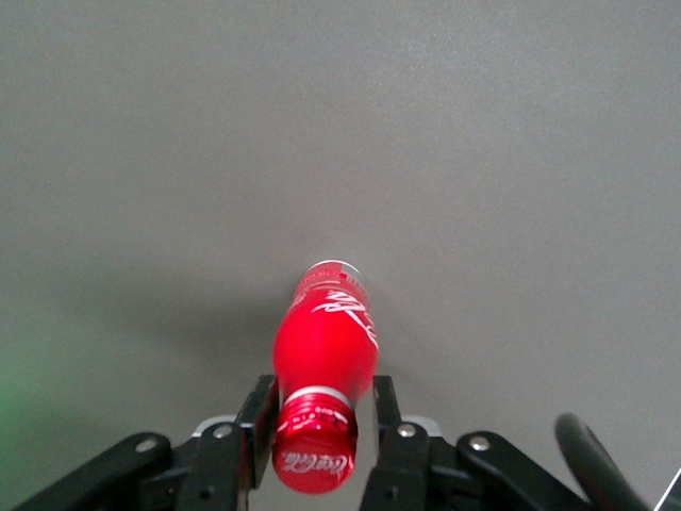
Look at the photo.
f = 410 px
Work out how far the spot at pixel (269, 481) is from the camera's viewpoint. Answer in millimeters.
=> approximately 337 millimeters
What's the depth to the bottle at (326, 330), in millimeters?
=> approximately 166 millimeters
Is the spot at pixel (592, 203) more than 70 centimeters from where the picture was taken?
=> no
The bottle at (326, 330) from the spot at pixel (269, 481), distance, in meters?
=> approximately 0.239 meters
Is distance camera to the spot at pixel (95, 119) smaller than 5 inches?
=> no
